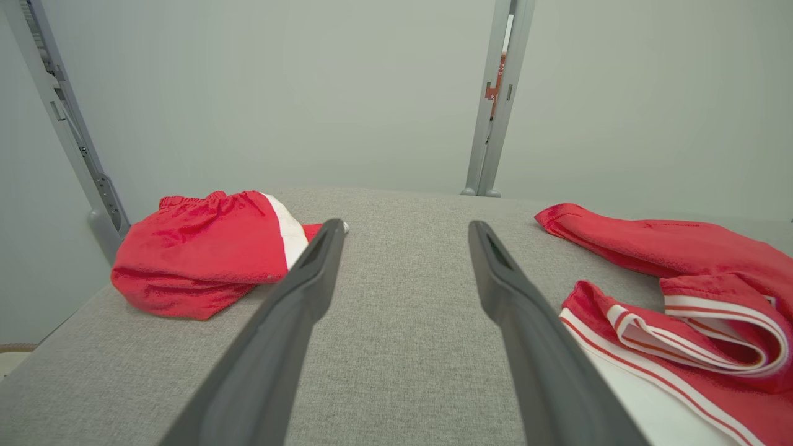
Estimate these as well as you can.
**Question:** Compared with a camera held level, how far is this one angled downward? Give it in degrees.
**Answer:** ~33°

